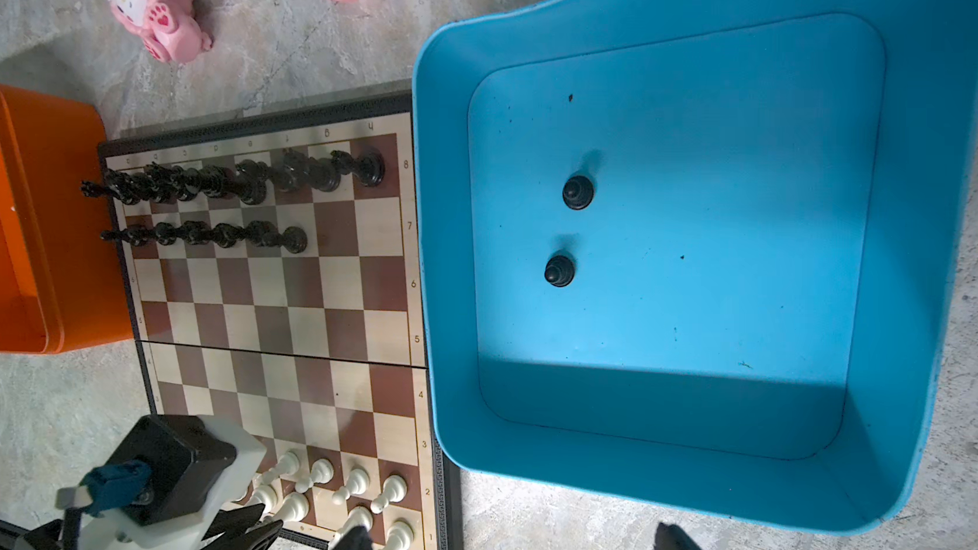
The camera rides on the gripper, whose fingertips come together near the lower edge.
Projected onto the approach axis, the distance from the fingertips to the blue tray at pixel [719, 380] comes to 10 centimeters.
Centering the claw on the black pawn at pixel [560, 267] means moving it 3 centimeters right and 2 centimeters up.
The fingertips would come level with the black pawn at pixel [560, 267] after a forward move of 13 centimeters.
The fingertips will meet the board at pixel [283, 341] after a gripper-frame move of 15 centimeters left, 5 centimeters down and 18 centimeters forward.
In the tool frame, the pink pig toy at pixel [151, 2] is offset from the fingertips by 21 centimeters left, 14 centimeters up and 23 centimeters forward.
